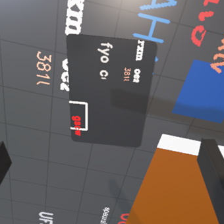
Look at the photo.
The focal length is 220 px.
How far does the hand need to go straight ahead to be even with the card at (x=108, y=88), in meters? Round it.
0.06 m
